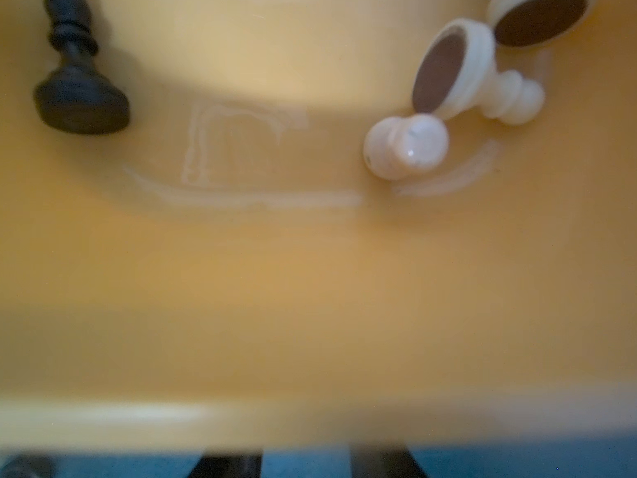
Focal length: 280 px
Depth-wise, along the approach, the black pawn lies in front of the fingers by 11 millimetres.
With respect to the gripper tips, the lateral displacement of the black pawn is 54 millimetres left.
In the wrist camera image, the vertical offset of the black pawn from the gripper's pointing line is 84 millimetres up.
